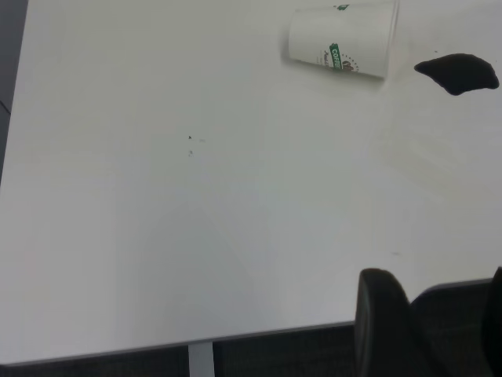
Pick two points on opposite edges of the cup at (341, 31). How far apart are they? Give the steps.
True size ≈ 12.7 cm
Edges: (290, 24), (392, 39)
Size in the image = sqrt((392 - 290)^2 + (39 - 24)^2) = 103 px
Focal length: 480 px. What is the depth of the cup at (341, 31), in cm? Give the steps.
Distance = focal length * true size / size in the image = 480 * 12.7 / 103 = 59.2 cm
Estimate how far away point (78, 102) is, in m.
0.606
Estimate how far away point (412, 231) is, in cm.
50.7
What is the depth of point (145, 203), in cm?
53.7
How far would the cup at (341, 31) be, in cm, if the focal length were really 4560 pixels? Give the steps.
Distance = focal length * true size / size in the image = 4560 * 12.7 / 103 = 562.3 cm
